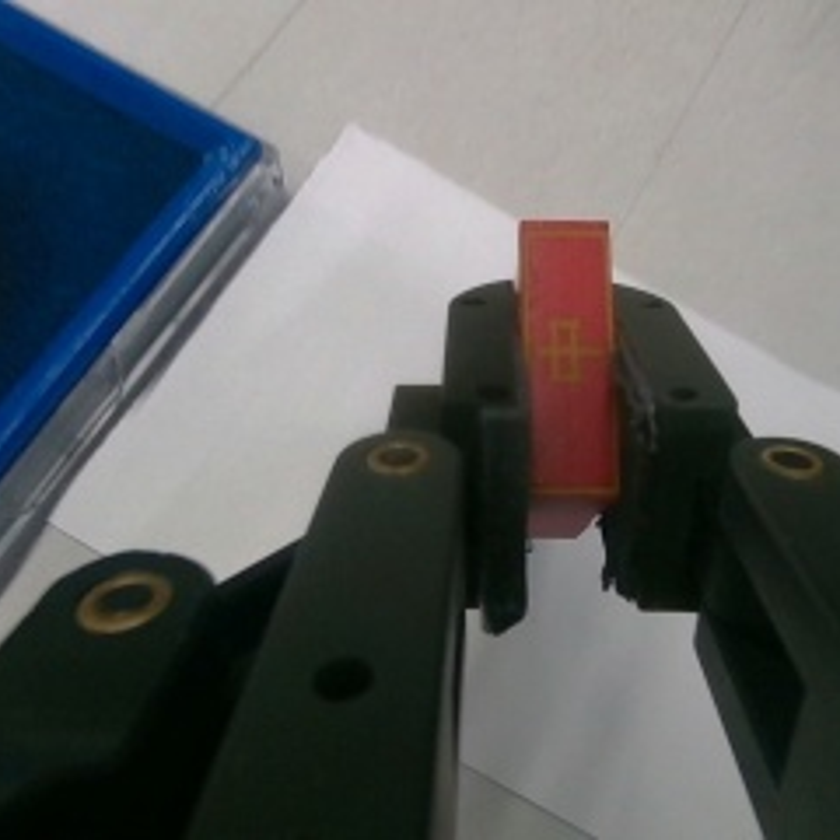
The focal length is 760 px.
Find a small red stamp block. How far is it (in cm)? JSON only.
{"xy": [565, 376], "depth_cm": 10.1}
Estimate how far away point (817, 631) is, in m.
0.061
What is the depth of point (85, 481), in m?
0.140
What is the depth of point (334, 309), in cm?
15.5
